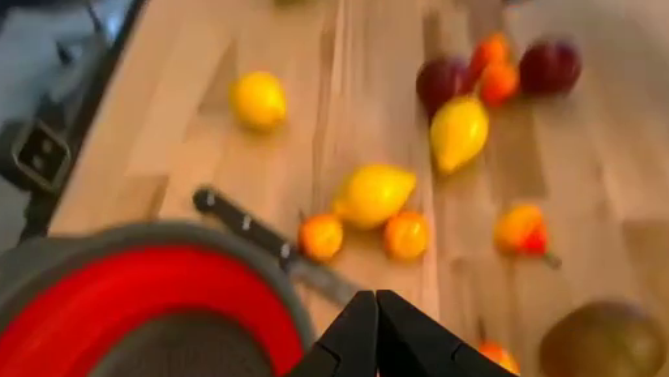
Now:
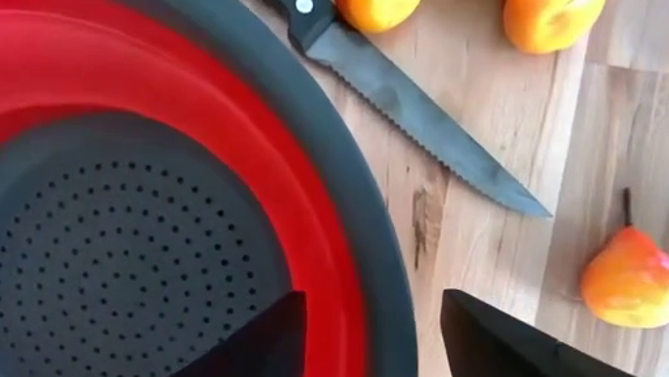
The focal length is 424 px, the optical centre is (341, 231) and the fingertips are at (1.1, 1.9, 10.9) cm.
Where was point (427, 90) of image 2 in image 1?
[354, 284]
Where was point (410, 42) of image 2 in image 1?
[342, 264]
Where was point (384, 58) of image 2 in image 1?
[328, 270]
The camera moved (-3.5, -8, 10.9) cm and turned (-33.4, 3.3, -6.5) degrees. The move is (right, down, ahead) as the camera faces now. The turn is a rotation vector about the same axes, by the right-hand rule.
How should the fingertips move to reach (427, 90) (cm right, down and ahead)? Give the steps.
In image 1: (354, 284)
Lens distortion: small
Without the rotation = (354, 284) rotated by (33.4, -3.3, 6.5) degrees = (338, 22)
Shift in x = 338 − 427 = -89 px
Pixels from centre = 338 − 341 = -3 px
Depth = (focal length × move right − pixels from centre × move ahead) ÷ shift = (424 × (-3.5) − (-3) × 10.9) ÷ (-89) = (-1484 − (-32.7)) ÷ (-89) = -1451.3 ÷ (-89) = 16.3 cm
Right of the camera = (x − centre x) × depth ÷ focal length = (427 − 341) × 16.3 ÷ 424 = 3.3 cm
Down from the camera = (y − centre y) × depth ÷ focal length = (90 − 231) × 16.3 ÷ 424 = -5.4 cm
Offset = (right, down, depth) − fingertips = (3.3, -5.4, 16.3) − (1.1, 1.9, 10.9) = (2.2, -7.3, 5.4) cm
Is that point where the fingertips would close? no
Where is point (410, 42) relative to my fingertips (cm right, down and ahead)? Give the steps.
In image 1: (342, 264)
Lens distortion: small
Without the rotation = (342, 264) rotated by (33.4, -3.3, 6.5) degrees = (327, -5)
Shift in x = 327 − 410 = -83 px
Pixels from centre = 327 − 341 = -14 px
Depth = (focal length × move right − pixels from centre × move ahead) ÷ shift = (424 × (-3.5) − (-14) × 10.9) ÷ (-83) = (-1484 − (-152.6)) ÷ (-83) = -1331.4 ÷ (-83) = 16.0 cm
Right of the camera = (x − centre x) × depth ÷ focal length = (410 − 341) × 16.0 ÷ 424 = 2.6 cm
Down from the camera = (y − centre y) × depth ÷ focal length = (42 − 231) × 16.0 ÷ 424 = -7.1 cm
Offset = (right, down, depth) − fingertips = (2.6, -7.1, 16.0) − (1.1, 1.9, 10.9) = (1.5, -9.0, 5.1) cm
Is that point where the fingertips would close? no
